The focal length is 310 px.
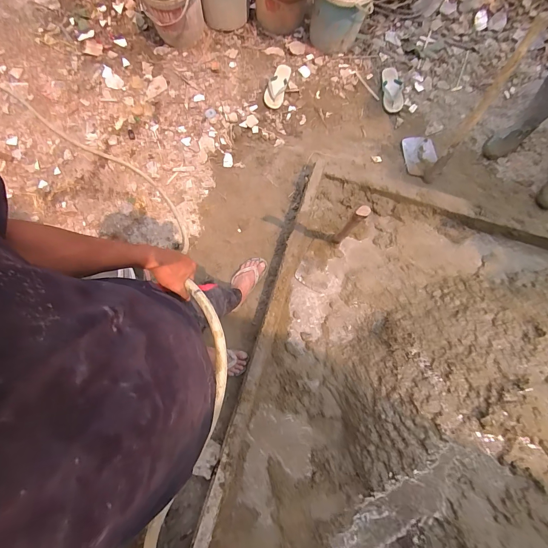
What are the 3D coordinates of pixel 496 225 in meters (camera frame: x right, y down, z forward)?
(0.954, -0.214, 1.416)

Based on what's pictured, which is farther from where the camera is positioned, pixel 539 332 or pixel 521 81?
pixel 521 81

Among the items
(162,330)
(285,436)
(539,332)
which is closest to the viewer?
(162,330)

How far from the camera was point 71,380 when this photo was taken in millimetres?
210

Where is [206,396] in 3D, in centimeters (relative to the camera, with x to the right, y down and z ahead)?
(-9.5, 17.0, 44.4)

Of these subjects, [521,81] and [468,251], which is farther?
[521,81]

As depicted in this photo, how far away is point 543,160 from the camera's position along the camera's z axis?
5.321 feet

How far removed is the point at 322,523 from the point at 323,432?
31.1 cm

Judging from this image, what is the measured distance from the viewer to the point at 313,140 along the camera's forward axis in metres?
1.577

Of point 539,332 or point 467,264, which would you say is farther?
point 467,264

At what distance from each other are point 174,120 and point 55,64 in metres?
0.735

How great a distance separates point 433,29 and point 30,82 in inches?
85.36

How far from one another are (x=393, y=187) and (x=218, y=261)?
0.868m

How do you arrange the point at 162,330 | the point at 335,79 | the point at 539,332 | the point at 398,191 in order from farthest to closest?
the point at 335,79
the point at 398,191
the point at 539,332
the point at 162,330

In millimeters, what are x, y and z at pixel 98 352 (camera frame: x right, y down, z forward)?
(-143, 63, 249)

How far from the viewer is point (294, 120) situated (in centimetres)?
159.8

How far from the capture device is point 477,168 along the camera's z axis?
160.9 centimetres

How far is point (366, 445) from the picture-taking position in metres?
1.188

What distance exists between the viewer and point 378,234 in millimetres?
1460

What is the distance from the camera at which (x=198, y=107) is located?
156.3cm

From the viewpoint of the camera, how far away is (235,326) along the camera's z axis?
1.354 m

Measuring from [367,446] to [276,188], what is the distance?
114.2cm

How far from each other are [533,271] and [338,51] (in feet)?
4.701
